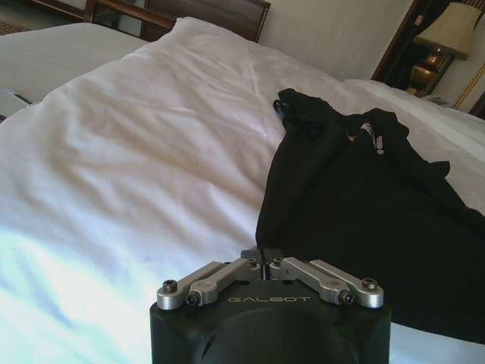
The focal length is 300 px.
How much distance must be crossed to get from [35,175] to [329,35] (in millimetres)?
3881

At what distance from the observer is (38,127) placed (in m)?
0.301

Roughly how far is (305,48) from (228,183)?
3709 mm

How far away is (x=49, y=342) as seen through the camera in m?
0.204

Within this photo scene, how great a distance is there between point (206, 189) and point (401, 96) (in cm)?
154.5

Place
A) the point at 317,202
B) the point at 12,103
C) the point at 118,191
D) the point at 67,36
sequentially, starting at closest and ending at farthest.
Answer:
the point at 118,191 → the point at 317,202 → the point at 12,103 → the point at 67,36

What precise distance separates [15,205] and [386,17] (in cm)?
417.5

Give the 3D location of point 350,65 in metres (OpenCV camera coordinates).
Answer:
(1.332, -1.495, 3.683)

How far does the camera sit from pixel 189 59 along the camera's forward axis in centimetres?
72.3

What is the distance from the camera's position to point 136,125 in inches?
14.36

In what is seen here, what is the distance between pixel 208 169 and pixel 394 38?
3.988 metres

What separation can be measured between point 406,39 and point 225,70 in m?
3.545

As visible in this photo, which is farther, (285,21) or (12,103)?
(285,21)

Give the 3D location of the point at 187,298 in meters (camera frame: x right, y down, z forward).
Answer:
(-0.026, 0.051, 0.135)

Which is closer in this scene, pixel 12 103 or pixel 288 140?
pixel 288 140

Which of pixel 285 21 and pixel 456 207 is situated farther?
pixel 285 21

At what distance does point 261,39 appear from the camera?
3478 mm

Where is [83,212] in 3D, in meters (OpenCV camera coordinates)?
(-0.128, 0.021, 0.238)

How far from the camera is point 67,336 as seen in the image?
0.672 feet

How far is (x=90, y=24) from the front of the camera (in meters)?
1.503

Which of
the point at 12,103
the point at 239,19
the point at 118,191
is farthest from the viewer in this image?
the point at 239,19

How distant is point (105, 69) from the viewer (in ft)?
1.633

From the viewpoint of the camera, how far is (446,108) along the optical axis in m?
1.565
